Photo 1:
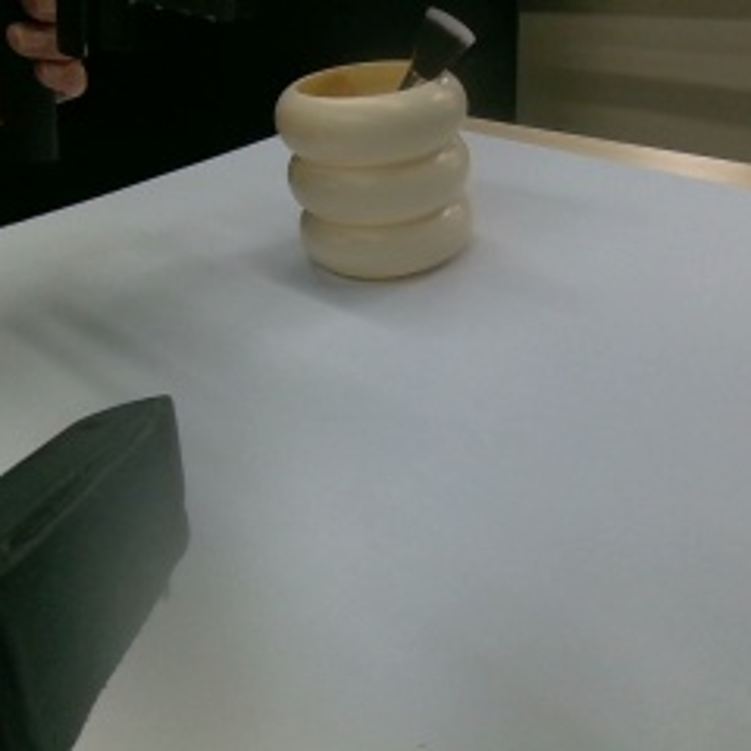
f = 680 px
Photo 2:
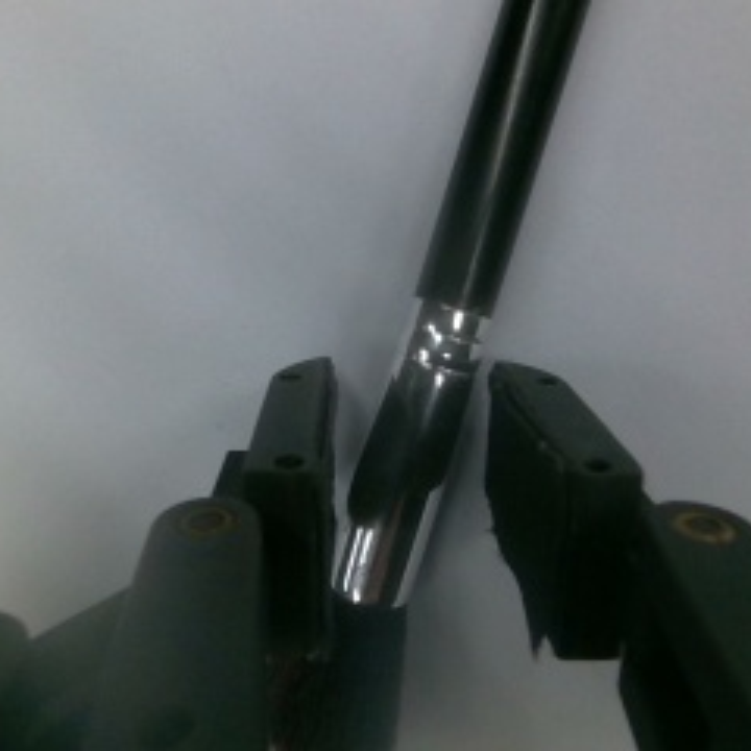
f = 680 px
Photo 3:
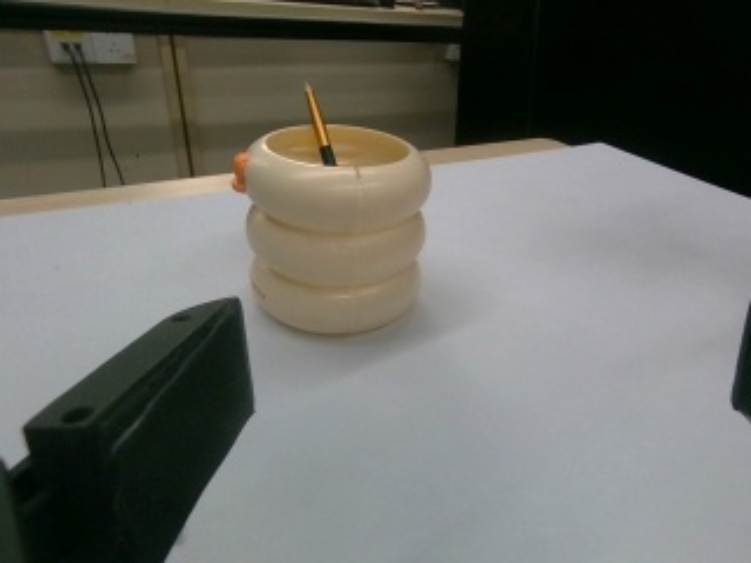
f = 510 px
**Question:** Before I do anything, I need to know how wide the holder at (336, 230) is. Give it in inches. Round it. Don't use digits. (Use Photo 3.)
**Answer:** Four inches

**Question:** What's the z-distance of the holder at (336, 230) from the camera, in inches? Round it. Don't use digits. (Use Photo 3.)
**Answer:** Ten inches

